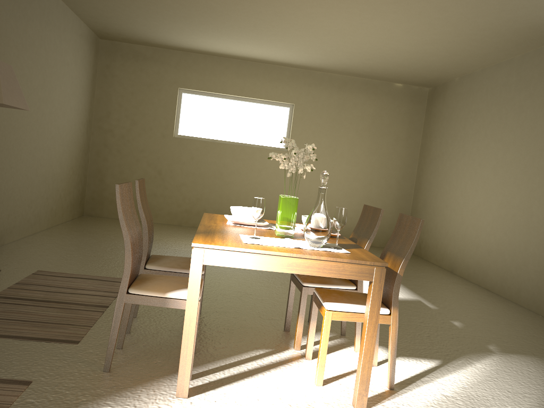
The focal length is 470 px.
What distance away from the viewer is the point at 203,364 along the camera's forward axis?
279 cm

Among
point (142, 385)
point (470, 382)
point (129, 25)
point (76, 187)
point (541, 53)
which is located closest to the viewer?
point (142, 385)

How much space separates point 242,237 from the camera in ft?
8.69

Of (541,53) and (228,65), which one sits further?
(228,65)

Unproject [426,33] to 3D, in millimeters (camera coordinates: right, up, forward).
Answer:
(1824, 2006, 5549)

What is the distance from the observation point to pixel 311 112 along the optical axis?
329 inches

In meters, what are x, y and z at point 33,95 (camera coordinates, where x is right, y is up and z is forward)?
(-2.78, 1.26, 5.51)

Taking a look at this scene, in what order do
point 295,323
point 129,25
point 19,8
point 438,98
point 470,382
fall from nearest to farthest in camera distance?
point 470,382, point 295,323, point 19,8, point 129,25, point 438,98

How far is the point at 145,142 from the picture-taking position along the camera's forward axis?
811 cm

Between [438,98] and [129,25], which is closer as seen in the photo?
[129,25]

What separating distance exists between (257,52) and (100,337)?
5619mm

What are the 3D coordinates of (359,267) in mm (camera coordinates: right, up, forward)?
(449, -324, 2406)

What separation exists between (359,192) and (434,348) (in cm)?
518

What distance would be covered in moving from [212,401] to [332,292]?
3.19ft

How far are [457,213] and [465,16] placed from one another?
307 centimetres

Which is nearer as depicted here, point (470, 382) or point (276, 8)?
point (470, 382)

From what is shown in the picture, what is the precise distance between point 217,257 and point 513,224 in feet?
15.0

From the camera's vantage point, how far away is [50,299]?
3.58 m

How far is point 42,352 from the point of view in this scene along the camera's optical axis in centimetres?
269

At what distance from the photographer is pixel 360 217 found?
3.56 metres

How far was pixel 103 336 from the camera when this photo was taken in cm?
303

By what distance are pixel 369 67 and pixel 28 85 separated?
491 cm

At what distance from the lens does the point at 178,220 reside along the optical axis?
829 cm
